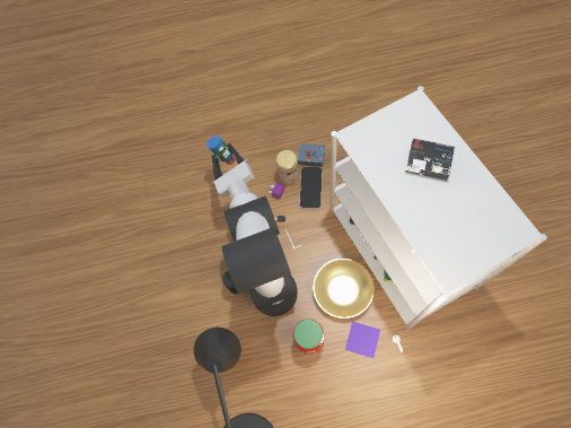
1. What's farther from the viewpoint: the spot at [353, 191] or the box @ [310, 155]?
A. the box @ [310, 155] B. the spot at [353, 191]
A. the box @ [310, 155]
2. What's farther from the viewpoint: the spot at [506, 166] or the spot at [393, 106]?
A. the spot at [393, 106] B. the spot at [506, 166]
B. the spot at [506, 166]
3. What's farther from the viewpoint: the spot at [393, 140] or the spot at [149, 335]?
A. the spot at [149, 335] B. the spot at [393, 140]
A. the spot at [149, 335]
